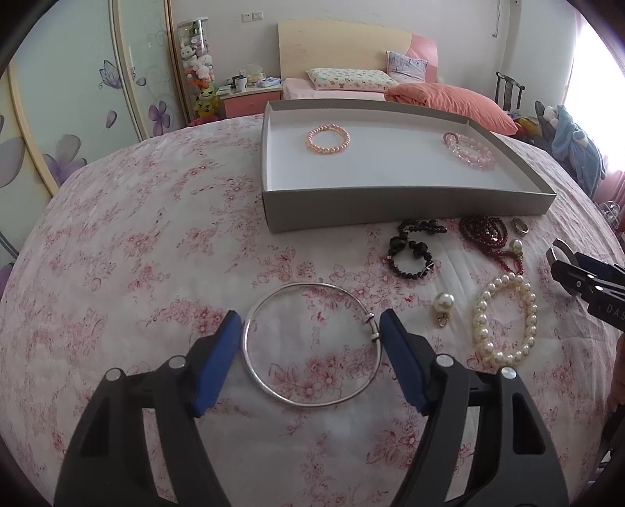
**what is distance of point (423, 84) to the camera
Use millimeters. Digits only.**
1012

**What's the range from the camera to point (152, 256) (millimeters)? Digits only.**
149

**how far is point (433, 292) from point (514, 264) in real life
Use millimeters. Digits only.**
94

